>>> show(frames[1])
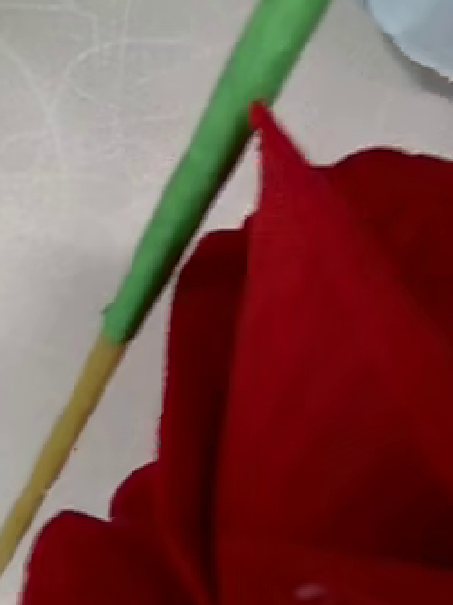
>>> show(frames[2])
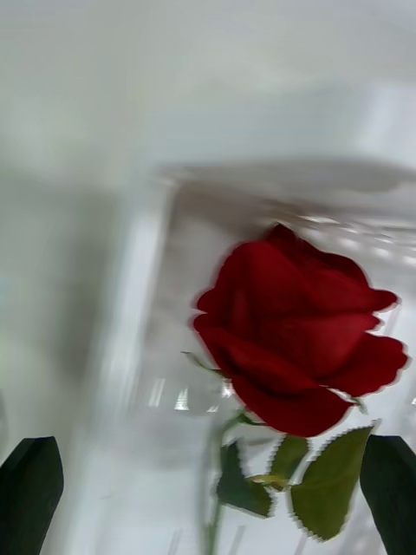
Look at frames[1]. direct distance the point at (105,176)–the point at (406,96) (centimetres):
3.9
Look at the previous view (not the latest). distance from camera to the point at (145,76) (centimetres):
9.5
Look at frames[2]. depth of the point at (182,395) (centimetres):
19.4
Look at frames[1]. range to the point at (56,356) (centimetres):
10.1
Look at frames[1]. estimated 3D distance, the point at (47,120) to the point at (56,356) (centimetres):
3.2
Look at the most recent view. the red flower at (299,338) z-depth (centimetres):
12.5
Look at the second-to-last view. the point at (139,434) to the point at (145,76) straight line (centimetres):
4.9
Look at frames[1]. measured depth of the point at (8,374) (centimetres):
10.2
